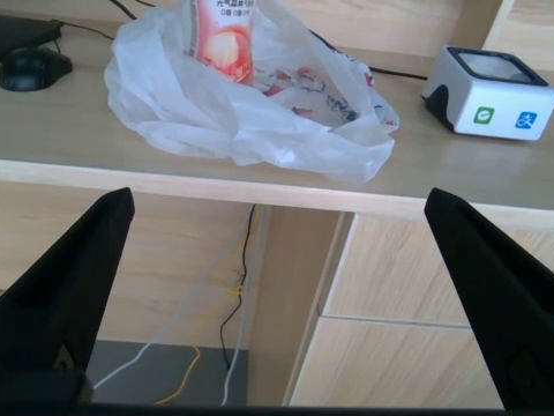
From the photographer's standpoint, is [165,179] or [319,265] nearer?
[165,179]

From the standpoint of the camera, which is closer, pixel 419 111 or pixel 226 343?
pixel 419 111

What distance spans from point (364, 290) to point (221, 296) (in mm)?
732

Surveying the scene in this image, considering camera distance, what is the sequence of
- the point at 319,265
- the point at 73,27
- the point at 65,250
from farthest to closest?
the point at 73,27, the point at 319,265, the point at 65,250

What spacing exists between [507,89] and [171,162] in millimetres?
344

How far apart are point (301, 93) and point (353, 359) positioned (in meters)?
0.319

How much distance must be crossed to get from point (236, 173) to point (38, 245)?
0.880m

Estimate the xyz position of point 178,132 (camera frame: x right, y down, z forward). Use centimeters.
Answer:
(-8.4, -6.4, 31.6)

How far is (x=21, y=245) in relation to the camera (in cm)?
94.8

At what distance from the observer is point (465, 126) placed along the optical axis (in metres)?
0.415

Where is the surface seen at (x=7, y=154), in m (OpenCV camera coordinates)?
(-0.222, -0.044, 0.296)

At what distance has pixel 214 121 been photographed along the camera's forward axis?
30.2cm

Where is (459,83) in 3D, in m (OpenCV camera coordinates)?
(0.196, -0.134, 0.420)

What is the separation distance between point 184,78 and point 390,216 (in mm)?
202

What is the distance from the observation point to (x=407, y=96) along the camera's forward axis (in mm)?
497

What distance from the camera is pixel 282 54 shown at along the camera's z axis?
19.83 inches

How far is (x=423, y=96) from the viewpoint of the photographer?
0.491 metres

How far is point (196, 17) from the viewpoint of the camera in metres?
0.337

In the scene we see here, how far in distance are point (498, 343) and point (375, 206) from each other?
224 millimetres

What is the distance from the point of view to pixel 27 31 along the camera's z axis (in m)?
0.516

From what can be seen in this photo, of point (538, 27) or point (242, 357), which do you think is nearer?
point (538, 27)

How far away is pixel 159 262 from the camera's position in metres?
0.983

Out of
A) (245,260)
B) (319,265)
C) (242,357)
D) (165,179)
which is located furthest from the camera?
(242,357)
